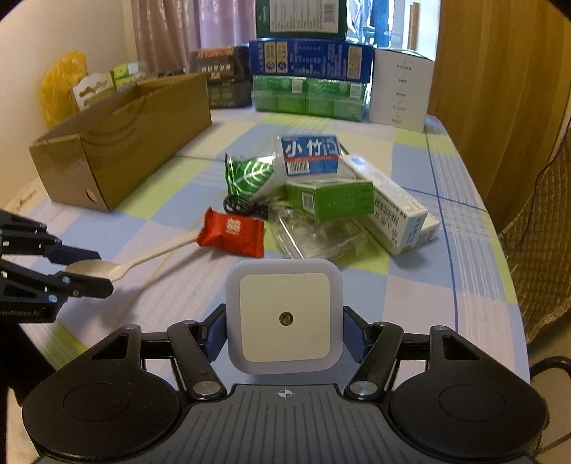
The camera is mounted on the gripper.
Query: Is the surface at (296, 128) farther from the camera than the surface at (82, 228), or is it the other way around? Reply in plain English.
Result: The surface at (296, 128) lies farther out.
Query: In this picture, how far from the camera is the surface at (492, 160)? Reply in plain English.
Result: 61.7 centimeters from the camera.
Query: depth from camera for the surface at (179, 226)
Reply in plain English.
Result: Looks like 30.2 centimeters.
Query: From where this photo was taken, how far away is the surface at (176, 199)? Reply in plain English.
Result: Depth: 34.1 centimeters.
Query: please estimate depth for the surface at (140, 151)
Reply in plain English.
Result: Estimated at 35.3 centimeters.
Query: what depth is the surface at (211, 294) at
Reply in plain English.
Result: It's about 23.5 centimeters away.
